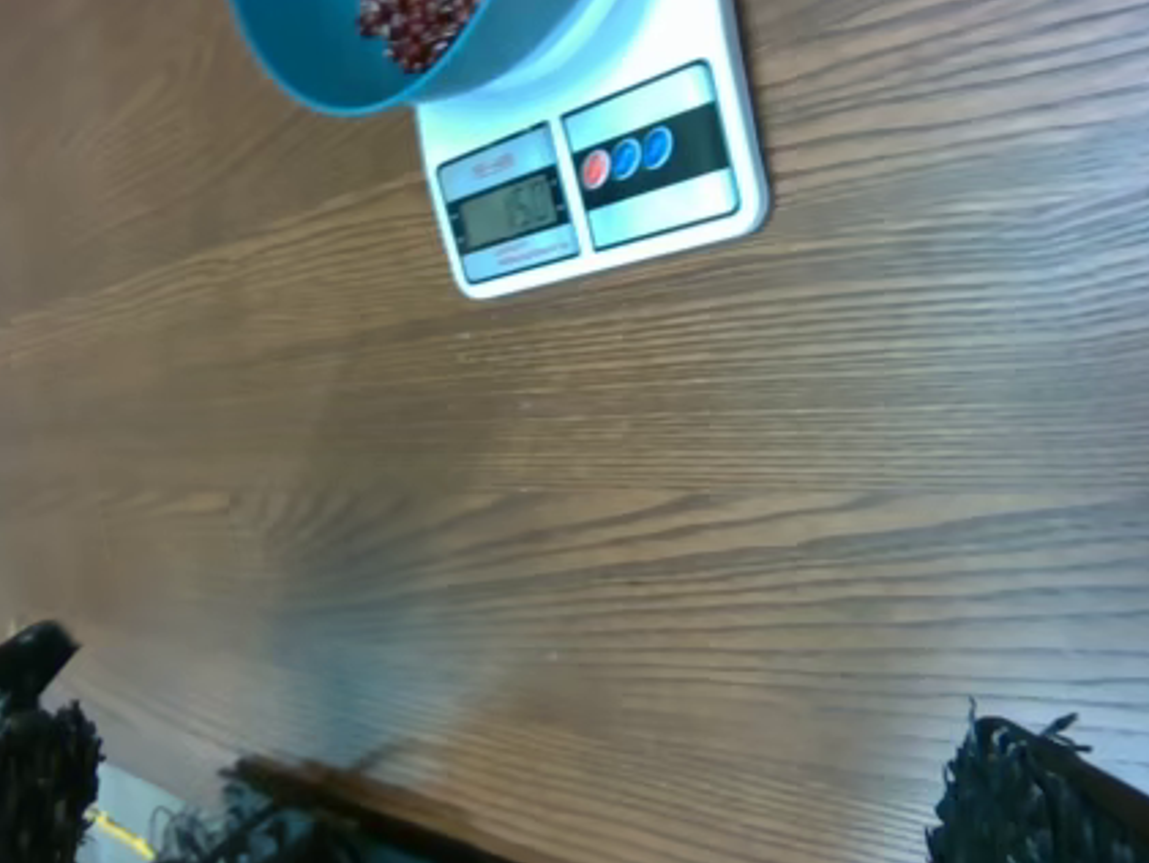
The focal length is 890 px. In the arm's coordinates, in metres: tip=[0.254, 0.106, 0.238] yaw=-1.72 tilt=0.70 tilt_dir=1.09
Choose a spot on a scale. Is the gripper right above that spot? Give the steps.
Scale: pixel (593, 154)
Spot straight below the gripper: (1012, 418)
Error right in the picture ≈ -0.155 m
Error up in the picture ≈ 0.088 m
Picture right, in the arm's axes = (cos(yaw), sin(yaw)) = (cos(-1.72), sin(-1.72)) = (-0.149, -0.989)
Picture up, in the arm's axes = (-sin(yaw), cos(yaw)) = (0.989, -0.149)
Move = error right × picture right + error up × picture up = -0.155 × (-0.149, -0.989) + 0.088 × (0.989, -0.149) = (0.110, 0.140) m
Target = tip + move = (0.254, 0.106) + (0.110, 0.140) = (0.364, 0.246) m
Distance to move = √(0.110² + 0.140²) = 0.178 m
Lined up (within 0.02 m)? 0.178 ≥ 0.02, so no
